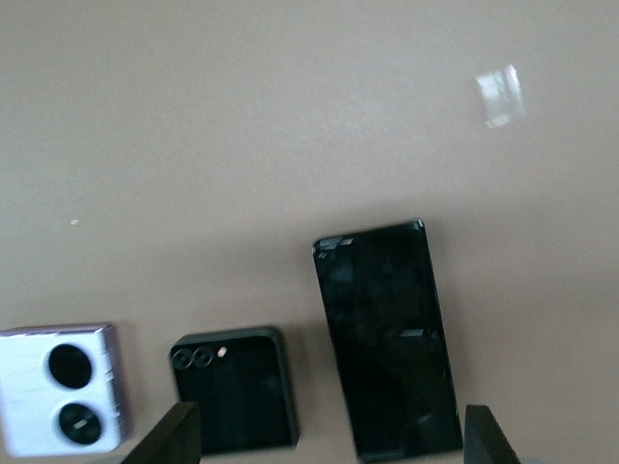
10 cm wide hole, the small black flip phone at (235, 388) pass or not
yes
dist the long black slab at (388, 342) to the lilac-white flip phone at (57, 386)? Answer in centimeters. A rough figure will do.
~22 cm
